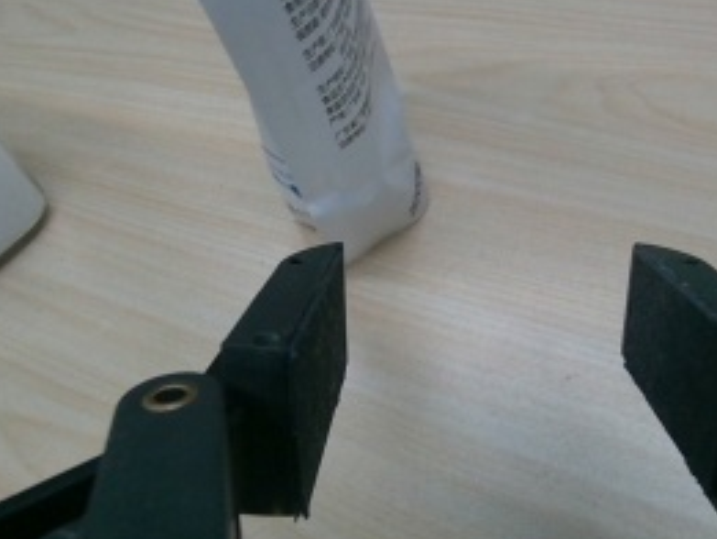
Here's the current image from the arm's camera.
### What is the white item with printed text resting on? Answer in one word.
Table

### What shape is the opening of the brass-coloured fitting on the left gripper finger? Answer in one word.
Round

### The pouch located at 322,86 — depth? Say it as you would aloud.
thirteen centimetres

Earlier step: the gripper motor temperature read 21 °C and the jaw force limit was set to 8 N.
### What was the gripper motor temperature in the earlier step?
The gripper motor temperature was 21 °C.

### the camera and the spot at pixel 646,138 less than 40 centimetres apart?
yes

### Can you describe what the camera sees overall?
Two dark gripper jaws are held open above a pale surface with a wood grain pattern. A white package with dark printed text stands beyond them, and part of a light-coloured object with a rounded corner shows at the left edge.

